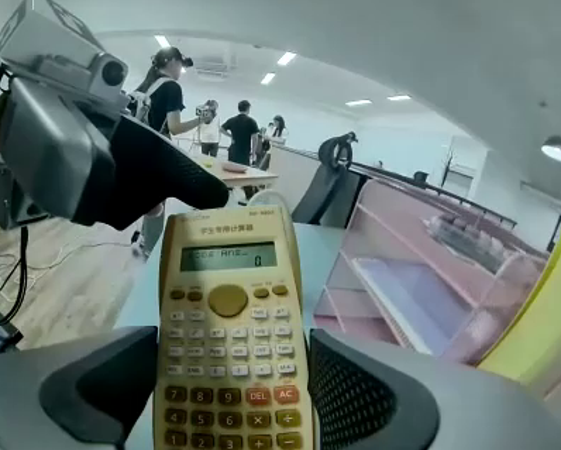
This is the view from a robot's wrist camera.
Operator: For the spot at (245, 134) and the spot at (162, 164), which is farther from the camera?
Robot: The spot at (245, 134).
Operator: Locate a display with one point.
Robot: (230, 257)
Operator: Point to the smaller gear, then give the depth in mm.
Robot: The camera can't see the smaller gear from here.
